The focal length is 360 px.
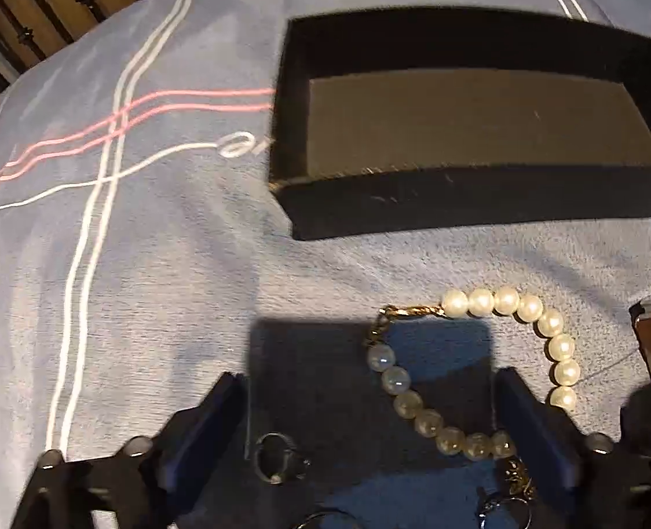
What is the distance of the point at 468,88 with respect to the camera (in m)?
0.150

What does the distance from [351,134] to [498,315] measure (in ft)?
0.324

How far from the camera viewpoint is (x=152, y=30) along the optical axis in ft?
0.719

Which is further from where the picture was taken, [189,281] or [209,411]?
[189,281]

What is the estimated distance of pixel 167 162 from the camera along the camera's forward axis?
0.535 feet

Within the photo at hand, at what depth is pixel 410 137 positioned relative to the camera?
146 mm

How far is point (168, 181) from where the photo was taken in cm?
15.9

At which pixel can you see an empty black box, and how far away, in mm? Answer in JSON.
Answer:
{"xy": [473, 131], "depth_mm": 142}

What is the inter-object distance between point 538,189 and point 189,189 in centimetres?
14.4

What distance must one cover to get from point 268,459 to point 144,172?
0.484 feet

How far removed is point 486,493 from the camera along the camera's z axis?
9.3cm

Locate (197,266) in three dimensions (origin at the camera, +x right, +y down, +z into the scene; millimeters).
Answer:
(-54, 1, 142)

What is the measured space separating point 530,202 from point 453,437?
0.283 ft

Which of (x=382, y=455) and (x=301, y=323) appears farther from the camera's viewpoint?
(x=301, y=323)

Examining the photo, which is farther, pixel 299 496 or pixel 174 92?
pixel 174 92

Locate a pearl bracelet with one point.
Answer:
(485, 364)

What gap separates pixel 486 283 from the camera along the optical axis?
0.394 ft

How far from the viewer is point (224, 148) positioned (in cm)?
15.8

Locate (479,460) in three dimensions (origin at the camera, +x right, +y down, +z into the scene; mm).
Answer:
(50, 66, 98)
